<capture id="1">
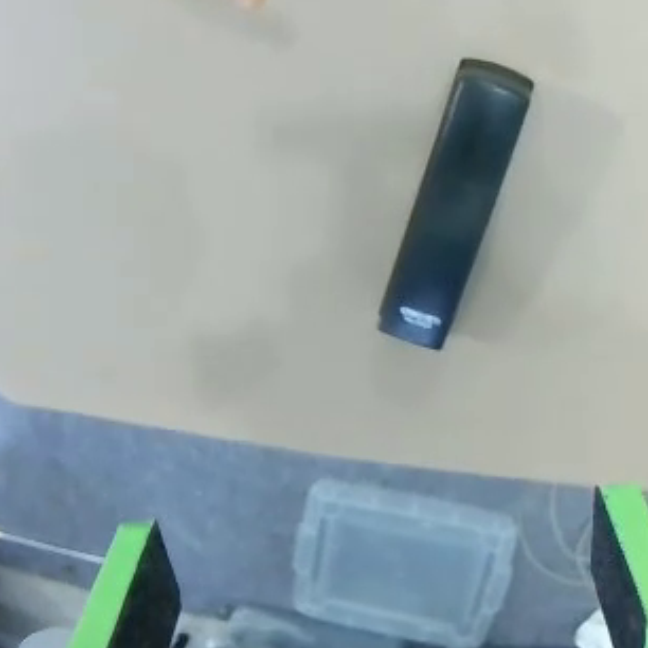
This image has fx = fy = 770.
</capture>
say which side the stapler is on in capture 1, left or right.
right
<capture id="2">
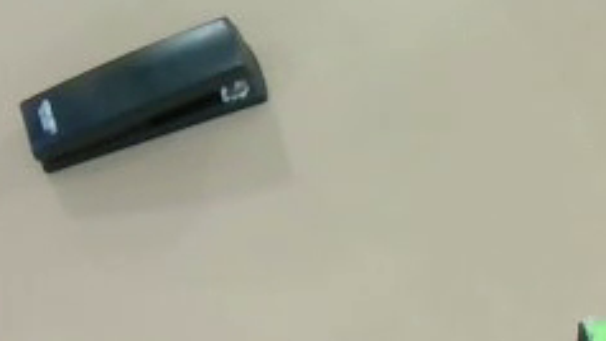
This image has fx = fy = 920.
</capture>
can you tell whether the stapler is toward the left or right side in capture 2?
left
